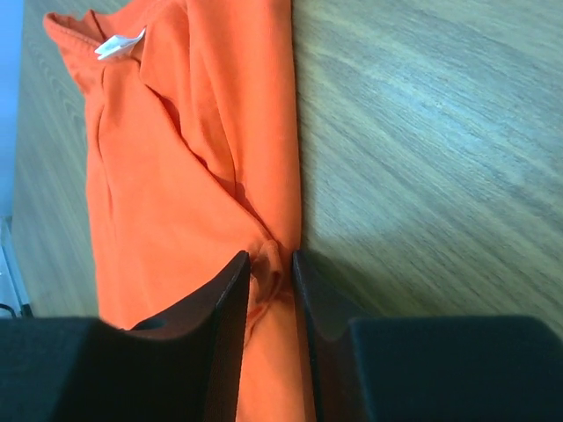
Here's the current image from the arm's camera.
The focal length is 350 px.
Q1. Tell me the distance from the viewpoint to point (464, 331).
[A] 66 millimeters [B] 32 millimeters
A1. B

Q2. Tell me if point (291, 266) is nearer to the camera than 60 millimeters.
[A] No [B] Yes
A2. A

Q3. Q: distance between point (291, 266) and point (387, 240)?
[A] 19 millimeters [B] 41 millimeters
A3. B

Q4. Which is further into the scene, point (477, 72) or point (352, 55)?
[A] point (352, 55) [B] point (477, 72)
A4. A

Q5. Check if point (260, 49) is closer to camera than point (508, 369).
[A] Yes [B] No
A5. B

